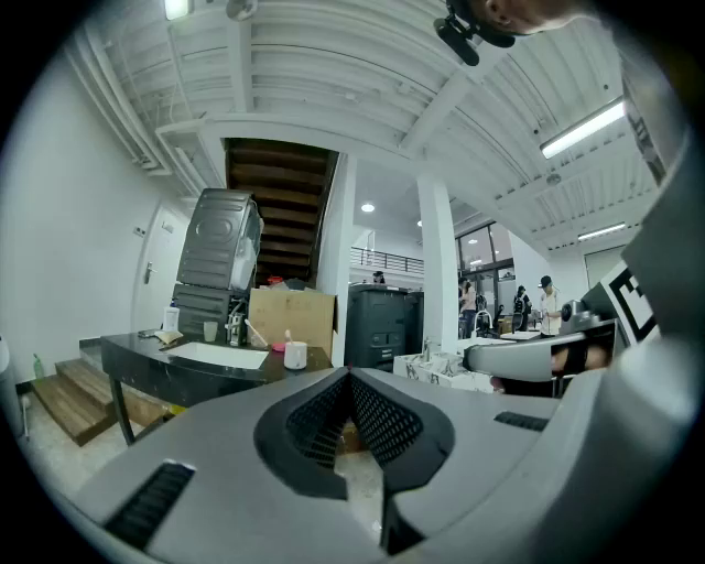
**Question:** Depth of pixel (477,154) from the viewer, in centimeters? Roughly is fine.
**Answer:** 142 centimeters

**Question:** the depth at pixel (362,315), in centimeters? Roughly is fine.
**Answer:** 140 centimeters

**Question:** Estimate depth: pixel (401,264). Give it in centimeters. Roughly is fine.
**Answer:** 503 centimeters

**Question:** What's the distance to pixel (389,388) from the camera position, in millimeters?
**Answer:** 77 millimeters

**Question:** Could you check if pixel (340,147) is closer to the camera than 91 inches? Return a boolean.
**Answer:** True

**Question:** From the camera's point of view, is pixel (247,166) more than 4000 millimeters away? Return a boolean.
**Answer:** False

